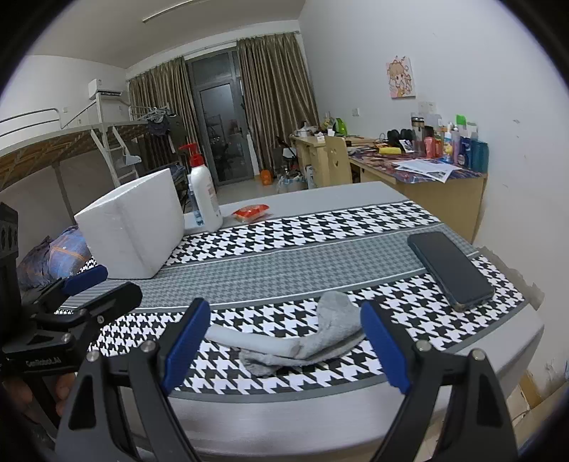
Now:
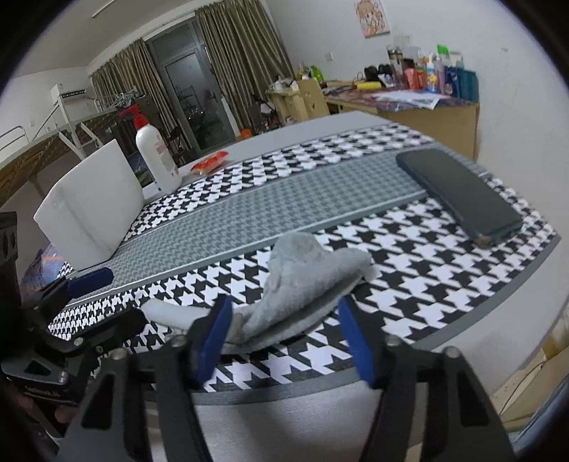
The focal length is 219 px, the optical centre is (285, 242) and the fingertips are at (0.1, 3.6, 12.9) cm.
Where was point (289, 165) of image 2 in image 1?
[323, 231]
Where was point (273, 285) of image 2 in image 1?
[326, 325]
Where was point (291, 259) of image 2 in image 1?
[335, 309]
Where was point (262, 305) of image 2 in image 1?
[320, 336]
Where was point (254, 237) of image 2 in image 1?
[300, 290]
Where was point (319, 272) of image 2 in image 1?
[353, 319]
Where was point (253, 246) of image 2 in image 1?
[300, 296]
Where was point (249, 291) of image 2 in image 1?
[299, 328]
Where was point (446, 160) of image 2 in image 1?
[445, 242]
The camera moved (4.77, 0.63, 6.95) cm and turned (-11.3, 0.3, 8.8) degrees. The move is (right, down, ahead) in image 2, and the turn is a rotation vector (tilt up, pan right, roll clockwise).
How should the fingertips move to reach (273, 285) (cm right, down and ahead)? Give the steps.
In image 1: (326, 325)
Lens distortion: too large to triangulate
Estimated depth ≈ 12.7 cm
Right of the camera = (x - centre x) × depth / focal length = (273 - 285) × 12.7 / 219 = -0.7 cm
Down from the camera = (y - centre y) × depth / focal length = (285 - 242) × 12.7 / 219 = 2.5 cm
Offset = (right, down, depth) - fingertips = (-0.7, 2.5, 12.7) - (0.1, 3.6, 12.9) = (-0.8, -1.1, -0.2) cm
If I closed now, would that point be between the fingertips? maybe
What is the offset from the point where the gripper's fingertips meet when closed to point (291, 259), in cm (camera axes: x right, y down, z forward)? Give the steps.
In image 1: (335, 309)
Lens distortion: too large to triangulate
Estimated depth ≈ 13.9 cm
Right of the camera = (x - centre x) × depth / focal length = (291 - 285) × 13.9 / 219 = 0.4 cm
Down from the camera = (y - centre y) × depth / focal length = (259 - 242) × 13.9 / 219 = 1.1 cm
Offset = (right, down, depth) - fingertips = (0.4, 1.1, 13.9) - (0.1, 3.6, 12.9) = (0.3, -2.5, 1.0) cm
If I closed now, would that point be between the fingertips? no
